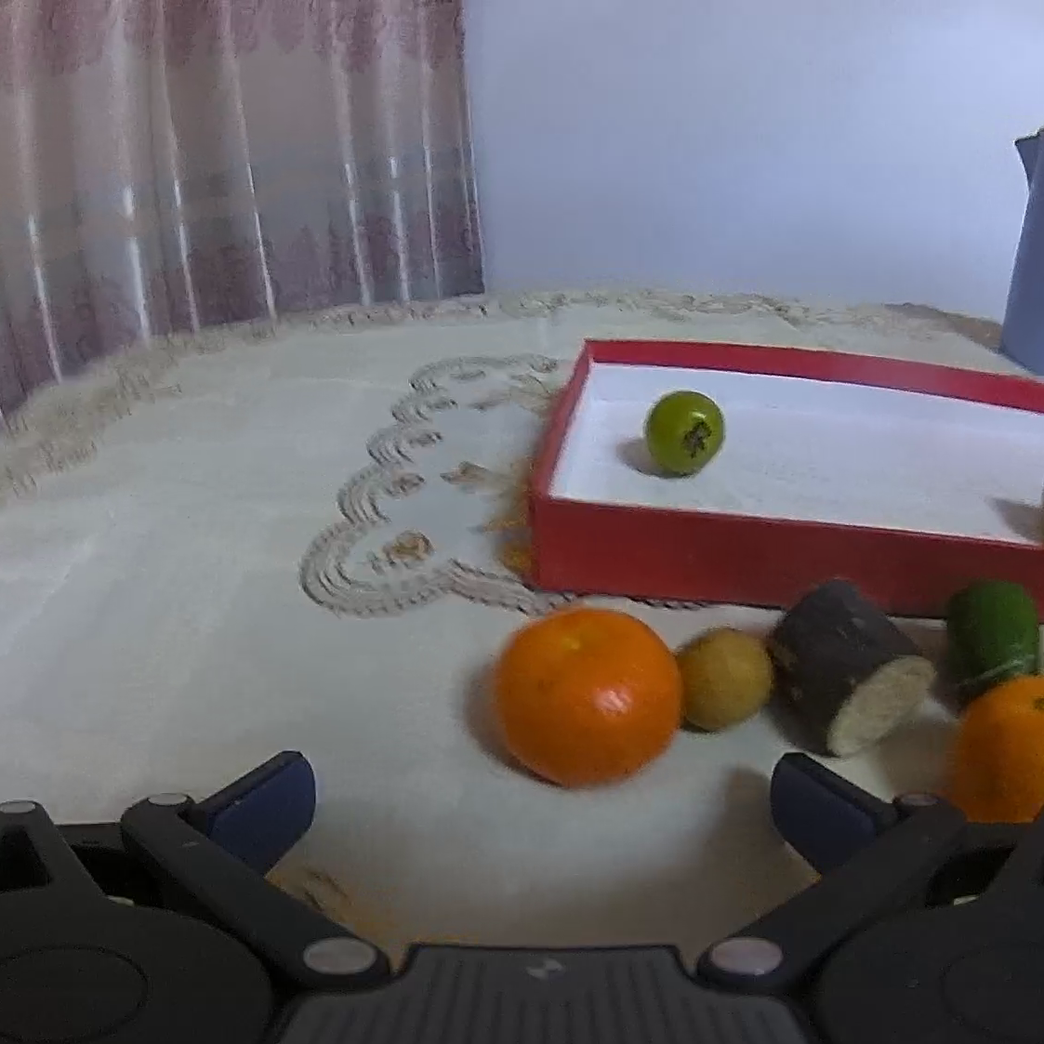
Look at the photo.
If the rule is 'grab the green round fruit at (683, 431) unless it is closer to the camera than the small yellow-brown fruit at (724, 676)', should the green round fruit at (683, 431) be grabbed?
yes
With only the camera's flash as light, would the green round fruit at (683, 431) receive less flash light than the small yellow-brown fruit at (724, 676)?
yes
